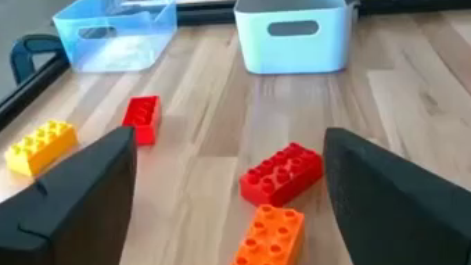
A curtain drawn across the picture starting from the left side would cover which first, the red block located at (287,172) or the yellow block located at (45,144)?
The yellow block.
Were the yellow block located at (45,144) dragged directly toward the gripper, would it drift left or right in this view?
Right.
